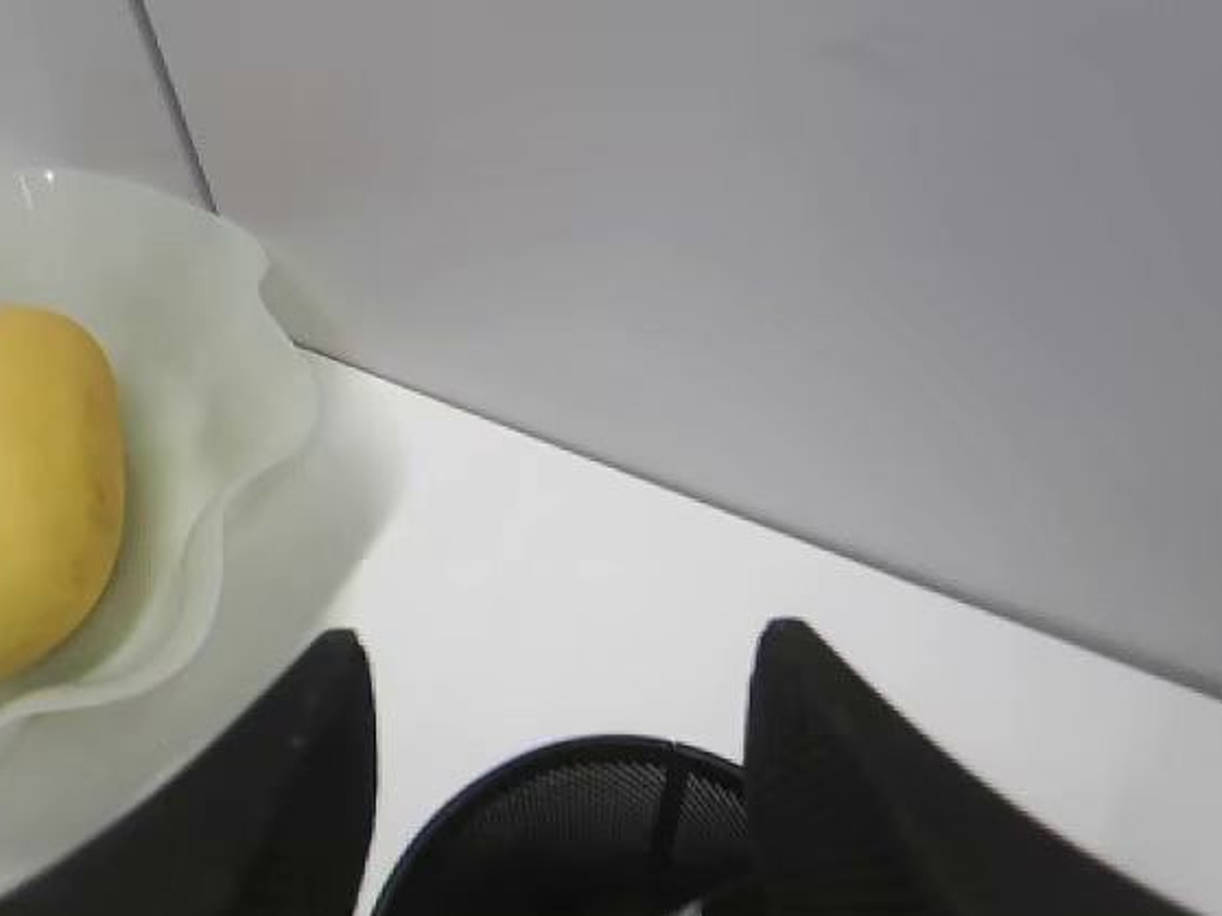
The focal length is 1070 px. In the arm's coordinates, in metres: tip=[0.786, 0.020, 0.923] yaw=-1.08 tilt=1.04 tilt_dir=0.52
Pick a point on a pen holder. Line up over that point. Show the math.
Pen holder: at (576, 897)
Where the gripper would land: (582, 886)
Gap right in the picture: about -0.002 m
Gap up in the picture: about -0.001 m
Picture right, in the arm's axes = (cos(yaw), sin(yaw)) = (cos(-1.08), sin(-1.08)) = (0.471, -0.882)
Picture up, in the arm's axes = (-sin(yaw), cos(yaw)) = (0.882, 0.471)
Move = gap right * picture right + gap up * picture up = -0.002 * (0.471, -0.882) + (-0.001) * (0.882, 0.471) = (-0.002, 0.001) m
Target = tip + move = (0.786, 0.020) + (-0.002, 0.001) = (0.784, 0.021) m
Length of the move = sqrt((-0.002)^2 + 0.001^2) = 0.002 m
Lined up before moving (within 0.02 m)? 0.002 < 0.02, so yes
